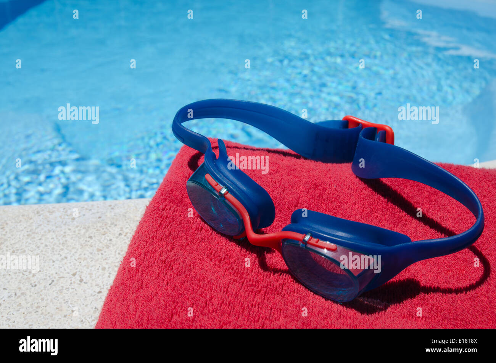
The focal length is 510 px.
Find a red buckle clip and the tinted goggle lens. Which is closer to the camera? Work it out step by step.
Red buckle clip: pixel (368, 124), depth ≈ 41.4 cm
Tinted goggle lens: pixel (326, 270), depth ≈ 30.6 cm
Comparison: 30.6 < 41.4
Answer: tinted goggle lens
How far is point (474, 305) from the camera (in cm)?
31.0
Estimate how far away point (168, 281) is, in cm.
32.2
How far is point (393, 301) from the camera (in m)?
0.316
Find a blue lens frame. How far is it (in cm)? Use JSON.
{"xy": [213, 205], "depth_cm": 34.4}
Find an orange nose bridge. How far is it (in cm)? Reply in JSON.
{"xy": [270, 236], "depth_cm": 31.5}
